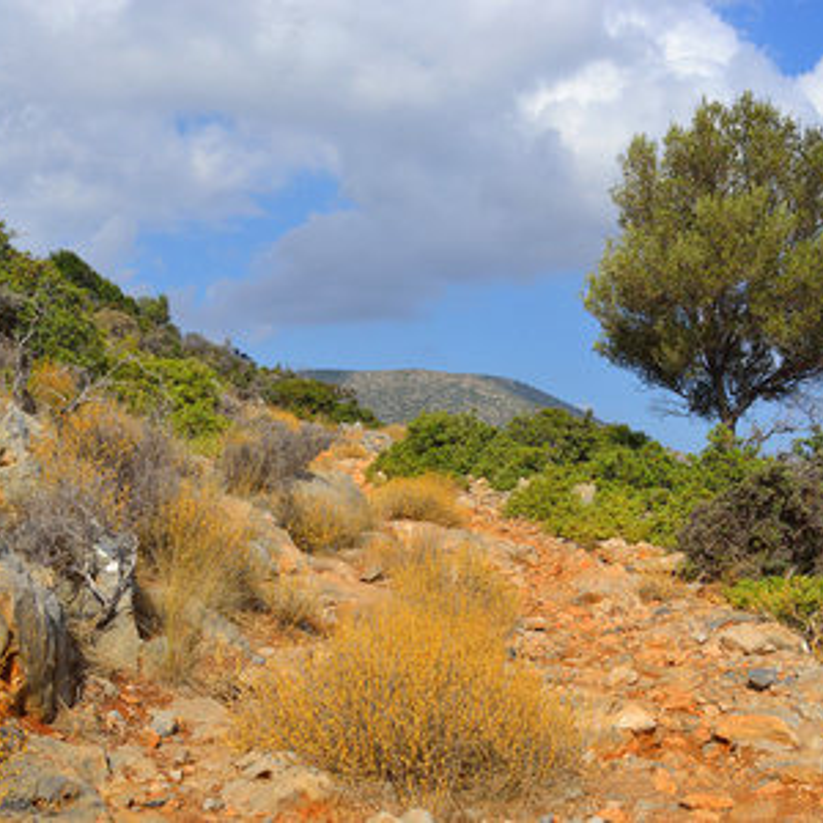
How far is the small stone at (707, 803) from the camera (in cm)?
473.0
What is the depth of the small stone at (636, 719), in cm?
558.0
